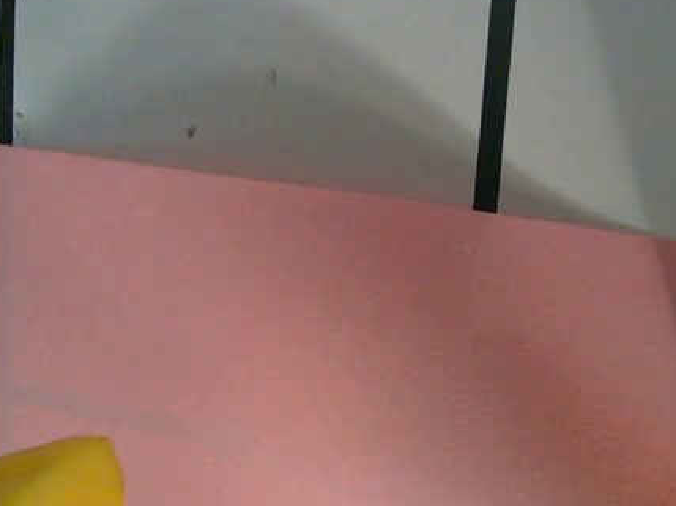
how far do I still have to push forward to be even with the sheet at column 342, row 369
2.0 cm.
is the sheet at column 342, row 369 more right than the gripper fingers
Nope.
